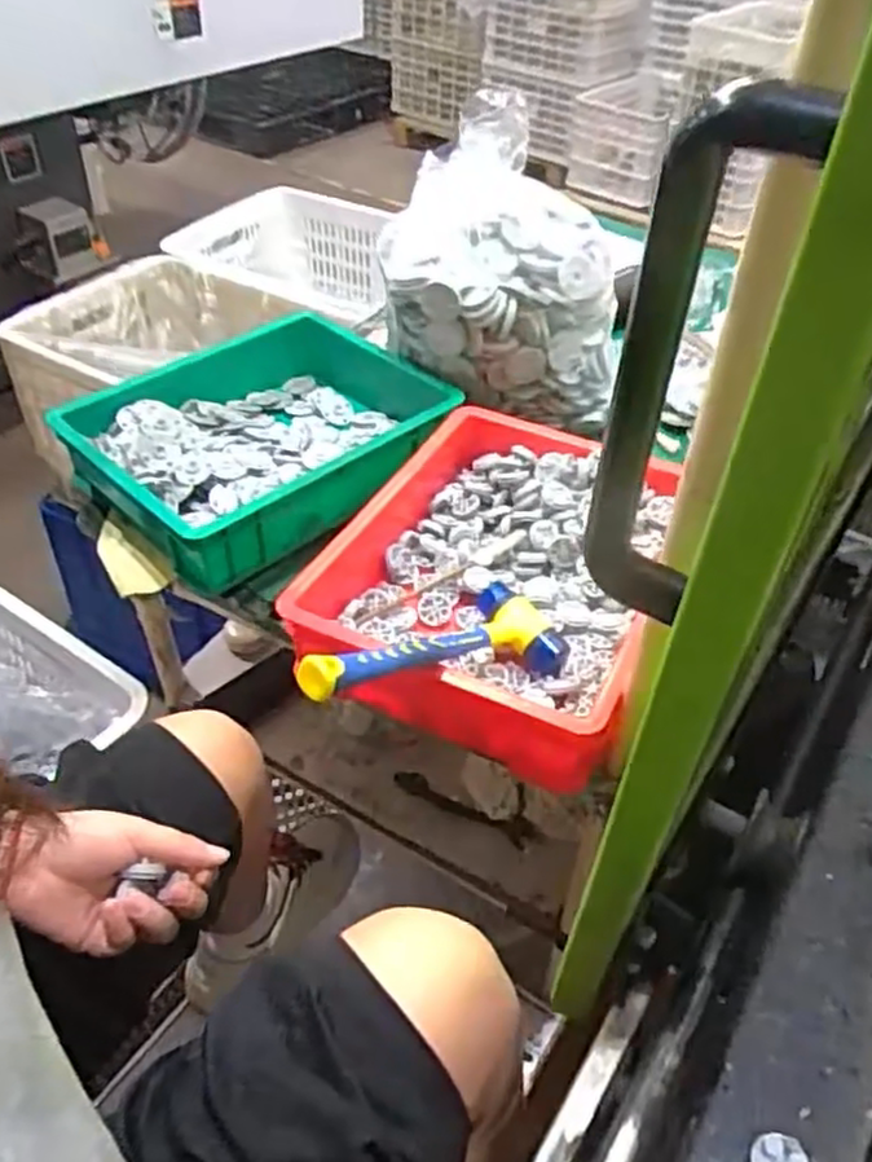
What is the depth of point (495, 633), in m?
0.611
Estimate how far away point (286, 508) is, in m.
0.886
